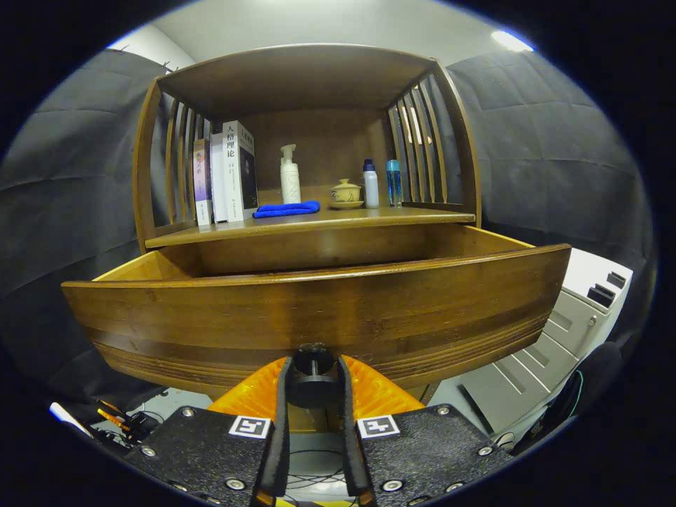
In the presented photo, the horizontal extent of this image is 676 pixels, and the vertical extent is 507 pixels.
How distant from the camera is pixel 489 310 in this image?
0.524ft

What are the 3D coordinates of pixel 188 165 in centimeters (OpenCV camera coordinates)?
(-32.3, -23.2, 39.6)

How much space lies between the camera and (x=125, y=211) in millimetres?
623

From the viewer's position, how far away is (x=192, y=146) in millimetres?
398

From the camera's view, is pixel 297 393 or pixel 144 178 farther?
pixel 144 178

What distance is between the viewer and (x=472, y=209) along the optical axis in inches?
12.78

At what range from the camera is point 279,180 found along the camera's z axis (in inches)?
23.63

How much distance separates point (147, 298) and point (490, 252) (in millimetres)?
382

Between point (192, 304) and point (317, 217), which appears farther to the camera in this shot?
point (317, 217)

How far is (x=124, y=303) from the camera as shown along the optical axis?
122 millimetres

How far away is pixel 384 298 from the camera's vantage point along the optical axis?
14.4cm

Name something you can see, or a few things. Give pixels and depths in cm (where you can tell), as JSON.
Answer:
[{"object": "folded blue cloth", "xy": [287, 209], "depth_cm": 48.1}, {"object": "brown wooden drawer", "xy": [316, 303], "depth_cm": 13.9}, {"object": "dark round drawer knob", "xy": [312, 372]}, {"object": "wooden top shelf", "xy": [301, 77]}, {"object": "saucer", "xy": [346, 205]}, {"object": "white pump bottle", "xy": [289, 176], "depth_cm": 50.1}]

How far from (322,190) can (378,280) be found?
541 millimetres

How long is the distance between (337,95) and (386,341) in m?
0.633

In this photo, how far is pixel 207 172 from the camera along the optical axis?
42.6 cm

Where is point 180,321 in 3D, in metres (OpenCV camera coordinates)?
(-0.113, 0.056, 0.132)

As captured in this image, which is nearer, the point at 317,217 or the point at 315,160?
the point at 317,217

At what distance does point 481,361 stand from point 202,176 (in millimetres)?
596
